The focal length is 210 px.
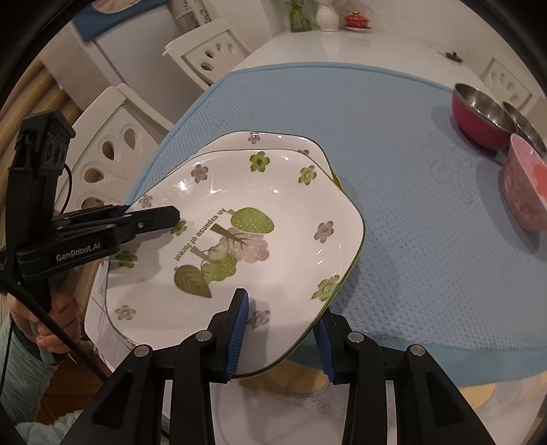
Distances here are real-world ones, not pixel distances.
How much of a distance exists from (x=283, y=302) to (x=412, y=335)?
0.367 feet

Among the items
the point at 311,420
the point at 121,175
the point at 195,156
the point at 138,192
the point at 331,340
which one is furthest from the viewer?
the point at 121,175

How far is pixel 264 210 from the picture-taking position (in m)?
0.17

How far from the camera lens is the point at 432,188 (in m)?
0.17

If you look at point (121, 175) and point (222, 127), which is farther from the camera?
point (121, 175)

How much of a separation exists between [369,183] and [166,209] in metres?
0.19

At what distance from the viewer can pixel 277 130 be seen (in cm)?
24.9

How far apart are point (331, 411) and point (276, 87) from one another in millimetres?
451

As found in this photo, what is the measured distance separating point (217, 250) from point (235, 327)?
8.1 cm

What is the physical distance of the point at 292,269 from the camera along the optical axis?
135mm

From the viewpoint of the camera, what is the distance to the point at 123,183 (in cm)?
35.1

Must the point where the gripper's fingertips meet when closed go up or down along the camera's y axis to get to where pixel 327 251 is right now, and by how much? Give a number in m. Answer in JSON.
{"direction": "up", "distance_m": 0.031}

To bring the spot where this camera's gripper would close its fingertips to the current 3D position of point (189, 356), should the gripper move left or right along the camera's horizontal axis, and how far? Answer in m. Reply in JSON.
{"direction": "left", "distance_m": 0.032}

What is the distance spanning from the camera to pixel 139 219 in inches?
5.19

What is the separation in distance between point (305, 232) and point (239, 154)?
0.10m

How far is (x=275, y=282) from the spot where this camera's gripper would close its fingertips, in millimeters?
12

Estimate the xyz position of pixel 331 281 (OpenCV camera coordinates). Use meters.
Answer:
(0.030, 0.021, 0.108)

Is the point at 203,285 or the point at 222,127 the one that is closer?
the point at 203,285

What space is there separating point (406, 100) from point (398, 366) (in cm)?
35.5

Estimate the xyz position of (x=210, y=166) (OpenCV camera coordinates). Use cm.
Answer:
(-6.2, -7.2, 18.4)

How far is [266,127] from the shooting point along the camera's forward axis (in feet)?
0.84

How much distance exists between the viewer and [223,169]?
18.4cm

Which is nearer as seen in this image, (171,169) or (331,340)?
(331,340)

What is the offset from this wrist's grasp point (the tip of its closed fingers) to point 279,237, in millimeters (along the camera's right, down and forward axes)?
(2, -41, 22)

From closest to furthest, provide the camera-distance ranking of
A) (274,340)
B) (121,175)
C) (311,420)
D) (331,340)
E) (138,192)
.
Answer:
(331,340), (274,340), (311,420), (138,192), (121,175)

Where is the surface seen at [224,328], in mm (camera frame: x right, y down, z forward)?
(-21, 36, 82)

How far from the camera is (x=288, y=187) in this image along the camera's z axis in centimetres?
16.4
